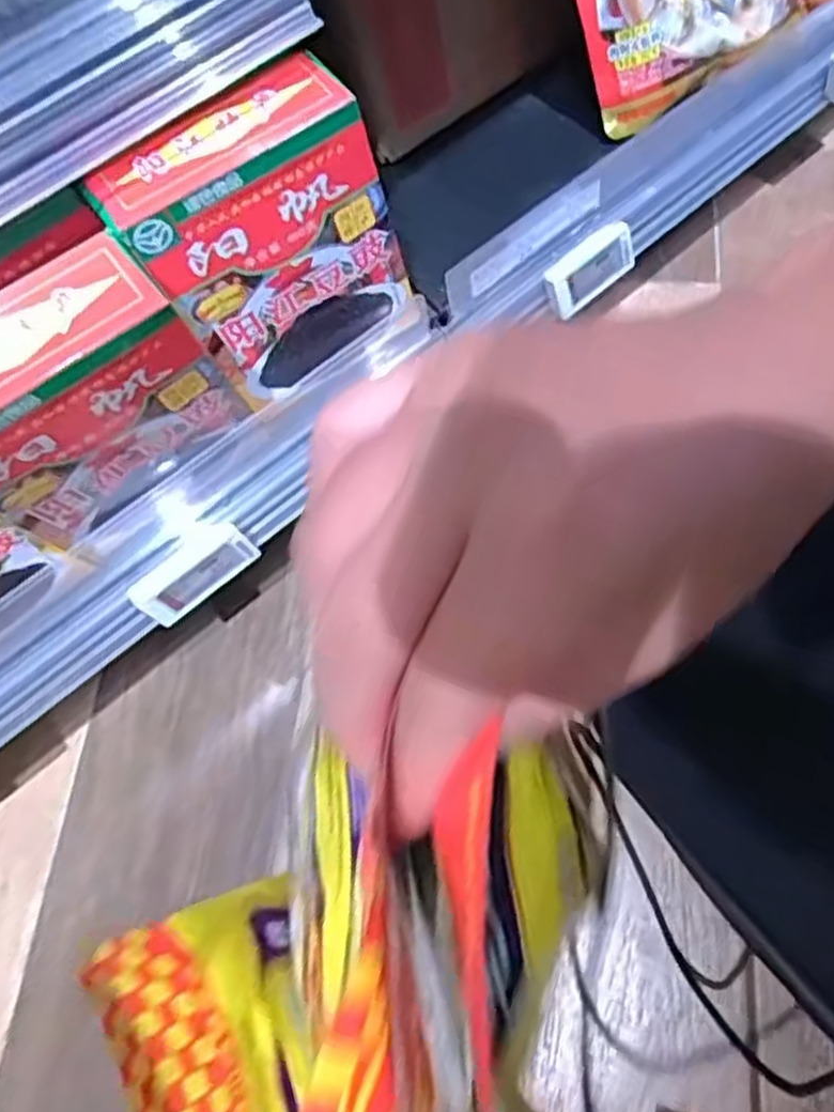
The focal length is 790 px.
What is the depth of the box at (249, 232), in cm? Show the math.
Opposite edges: (193, 113), (352, 346)
Actual size ≈ 14.7 cm
Apparent size = √((352 - 193)² + (346 - 113)²) = 282 px
Distance from the camera = focal length × actual size / apparent size = 790 × 14.7 / 282 = 41.2 cm
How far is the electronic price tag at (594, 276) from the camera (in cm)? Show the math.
Opposite edges: (549, 302), (631, 235)
Actual size ≈ 7.2 cm
Apparent size = √((631 - 549)² + (302 - 235)²) = 106 px
Distance from the camera = focal length × actual size / apparent size = 790 × 7.2 / 106 = 53.7 cm
